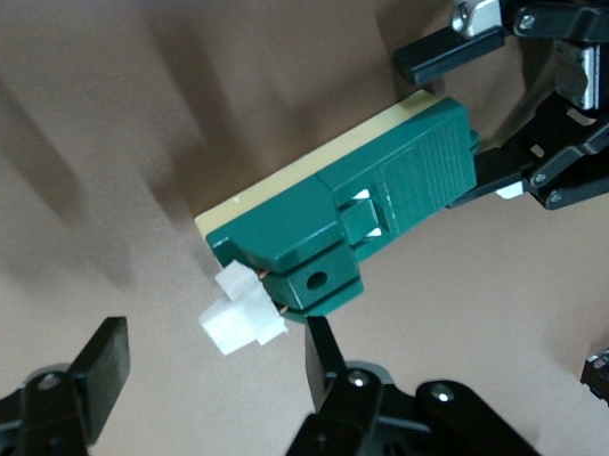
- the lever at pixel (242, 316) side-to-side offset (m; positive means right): +0.009
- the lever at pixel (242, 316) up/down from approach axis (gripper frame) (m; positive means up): +0.012
